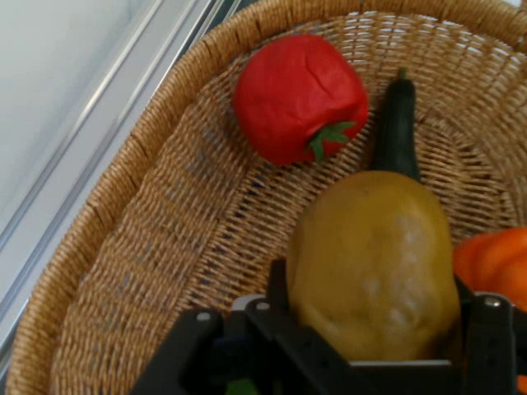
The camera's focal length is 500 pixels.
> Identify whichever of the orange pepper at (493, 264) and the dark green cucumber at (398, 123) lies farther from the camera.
The more distant is the dark green cucumber.
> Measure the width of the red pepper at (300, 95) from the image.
That'd be about 7.1 centimeters.
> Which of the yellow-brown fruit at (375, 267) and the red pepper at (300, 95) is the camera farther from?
The red pepper is deeper.
